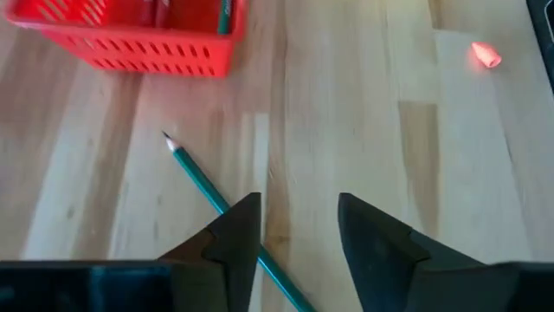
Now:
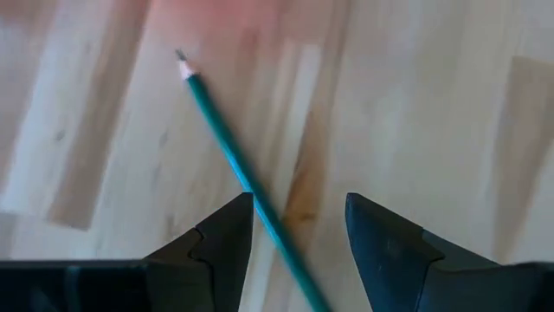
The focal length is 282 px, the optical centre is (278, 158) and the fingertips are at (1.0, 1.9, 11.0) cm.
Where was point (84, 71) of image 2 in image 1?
[88, 160]
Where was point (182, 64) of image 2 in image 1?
[168, 141]
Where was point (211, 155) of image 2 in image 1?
[198, 206]
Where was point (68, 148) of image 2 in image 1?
[79, 223]
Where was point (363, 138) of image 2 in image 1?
[311, 174]
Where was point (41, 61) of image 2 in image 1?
[52, 160]
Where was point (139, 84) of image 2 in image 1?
[135, 161]
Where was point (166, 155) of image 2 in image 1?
[162, 212]
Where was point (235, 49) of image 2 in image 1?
[207, 125]
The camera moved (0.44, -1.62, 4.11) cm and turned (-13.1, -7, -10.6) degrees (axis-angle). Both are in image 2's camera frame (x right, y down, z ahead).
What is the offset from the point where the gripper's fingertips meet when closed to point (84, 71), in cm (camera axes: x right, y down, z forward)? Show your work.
Match in image 1: (88, 160)
Lens distortion: small
Without the rotation = (88, 160) rotated by (13.1, 7, 10.6) degrees = (137, 66)
Shift in x = 137 - 84 = 53 px
Pixels from centre = 137 - 278 = -141 px
Depth = (focal length * move right - pixels from centre * move ahead) / shift = (282 * 0.44 - (-141) * 4.11) / 53 = (124.08 - (-579.51)) / 53 = 703.59 / 53 = 13.3 cm
Right of the camera ~ -9.3 cm
Down from the camera ~ -4.2 cm
From the fingertips = (right, down, depth) - fingertips = (-9.3, -4.2, 13.3) - (1.0, 1.9, 11.0) = (-10.3, -6.1, 2.3) cm
Between the fingers? no
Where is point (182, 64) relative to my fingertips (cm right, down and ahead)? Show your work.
Match in image 1: (168, 141)
Lens distortion: small
Without the rotation = (168, 141) rotated by (13.1, 7, 10.6) degrees = (213, 59)
Shift in x = 213 - 182 = 31 px
Pixels from centre = 213 - 278 = -65 px
Depth = (focal length * move right - pixels from centre * move ahead) / shift = (282 * 0.44 - (-65) * 4.11) / 31 = (124.08 - (-267.15)) / 31 = 391.23 / 31 = 12.6 cm
Right of the camera = (x - centre x) * depth / focal length = (182 - 278) * 12.6 / 282 = -4.3 cm
Down from the camera = (y - centre y) * depth / focal length = (64 - 158) * 12.6 / 282 = -4.2 cm
From the fingertips = (right, down, depth) - fingertips = (-4.3, -4.2, 12.6) - (1.0, 1.9, 11.0) = (-5.3, -6.1, 1.6) cm
Between the fingers? no
